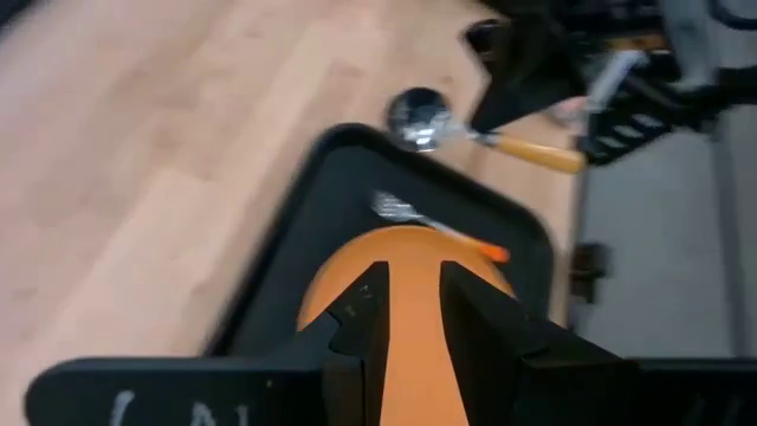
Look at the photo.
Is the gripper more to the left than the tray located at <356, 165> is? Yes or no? No
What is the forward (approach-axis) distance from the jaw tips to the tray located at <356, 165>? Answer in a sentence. The forward offset of the tray located at <356, 165> from the gripper's fingertips along the tool axis is 37.6 centimetres.
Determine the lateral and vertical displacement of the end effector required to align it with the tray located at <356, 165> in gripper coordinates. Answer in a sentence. To line the gripper up with the tray located at <356, 165> in its own frame, it should move 4.3 centimetres left and 4.8 centimetres down.
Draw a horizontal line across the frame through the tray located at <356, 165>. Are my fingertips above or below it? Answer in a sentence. The fingertips appear below the tray located at <356, 165> in the frame.
